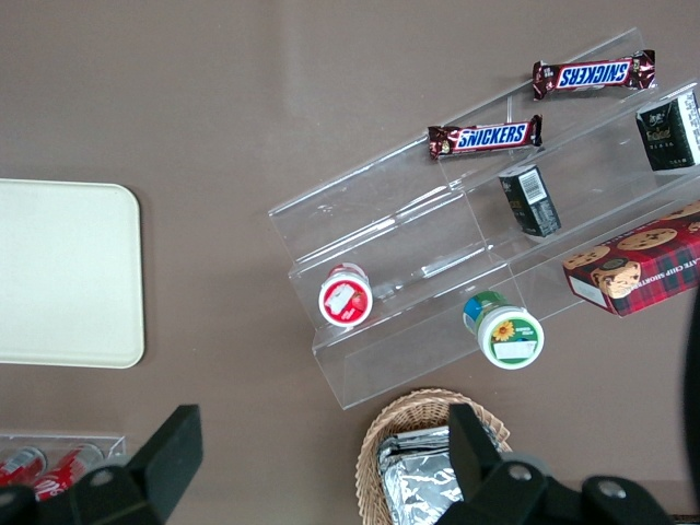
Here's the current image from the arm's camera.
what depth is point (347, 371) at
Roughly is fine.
It's roughly 0.53 m from the lens.
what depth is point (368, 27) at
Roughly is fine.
It's roughly 0.54 m from the lens.
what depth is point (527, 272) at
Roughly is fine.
It's roughly 0.50 m from the lens.
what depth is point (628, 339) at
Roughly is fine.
It's roughly 0.59 m from the lens.
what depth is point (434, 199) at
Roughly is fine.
It's roughly 0.56 m from the lens.
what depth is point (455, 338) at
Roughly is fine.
It's roughly 0.53 m from the lens.
